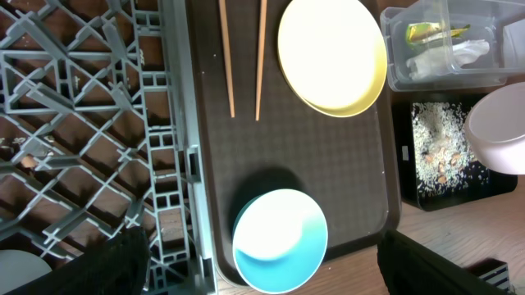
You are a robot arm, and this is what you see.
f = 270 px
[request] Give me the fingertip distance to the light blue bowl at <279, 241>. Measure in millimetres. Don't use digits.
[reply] two hundred seventy-one millimetres
